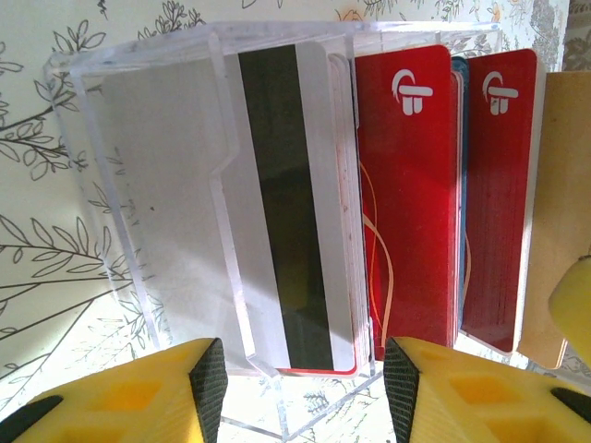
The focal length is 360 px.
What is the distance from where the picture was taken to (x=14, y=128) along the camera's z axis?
0.08 m

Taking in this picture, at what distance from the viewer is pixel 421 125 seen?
85 mm

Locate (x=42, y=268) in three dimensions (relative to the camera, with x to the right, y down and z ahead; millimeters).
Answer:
(-65, 12, 90)

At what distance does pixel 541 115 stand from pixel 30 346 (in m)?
0.15

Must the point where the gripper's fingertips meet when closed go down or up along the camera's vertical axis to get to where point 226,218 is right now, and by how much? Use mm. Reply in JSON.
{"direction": "up", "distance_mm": 35}

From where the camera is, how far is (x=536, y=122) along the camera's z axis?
0.311ft

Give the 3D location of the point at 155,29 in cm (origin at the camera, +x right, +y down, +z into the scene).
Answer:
(-4.0, -5.4, 10.0)

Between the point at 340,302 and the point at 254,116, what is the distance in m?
0.05

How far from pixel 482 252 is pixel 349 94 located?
0.07 m

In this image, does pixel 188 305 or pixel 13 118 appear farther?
pixel 188 305

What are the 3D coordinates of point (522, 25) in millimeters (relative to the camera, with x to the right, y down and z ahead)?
(202, -177, 321)

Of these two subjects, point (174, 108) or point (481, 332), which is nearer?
point (174, 108)

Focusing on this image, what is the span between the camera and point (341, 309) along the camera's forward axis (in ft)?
0.30

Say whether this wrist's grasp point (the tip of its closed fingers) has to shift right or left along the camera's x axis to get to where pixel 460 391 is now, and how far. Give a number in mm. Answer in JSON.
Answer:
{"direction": "right", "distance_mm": 29}

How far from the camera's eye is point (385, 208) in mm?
96

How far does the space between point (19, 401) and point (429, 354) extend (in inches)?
3.99

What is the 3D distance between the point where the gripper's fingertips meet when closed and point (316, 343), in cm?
0.6

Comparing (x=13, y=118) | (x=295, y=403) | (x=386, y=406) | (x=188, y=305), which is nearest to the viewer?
(x=13, y=118)

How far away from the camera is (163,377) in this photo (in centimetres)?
7.0

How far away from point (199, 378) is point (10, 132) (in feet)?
0.23

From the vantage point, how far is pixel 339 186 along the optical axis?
0.08m

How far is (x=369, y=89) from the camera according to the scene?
87 mm

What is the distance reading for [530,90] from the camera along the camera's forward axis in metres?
0.09

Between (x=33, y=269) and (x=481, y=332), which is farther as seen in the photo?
(x=481, y=332)

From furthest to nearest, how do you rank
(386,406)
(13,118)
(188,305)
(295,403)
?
1. (386,406)
2. (295,403)
3. (188,305)
4. (13,118)

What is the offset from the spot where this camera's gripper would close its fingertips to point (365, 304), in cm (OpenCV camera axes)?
(1.6, -1.2, 0.4)

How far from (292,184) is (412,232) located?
36 mm
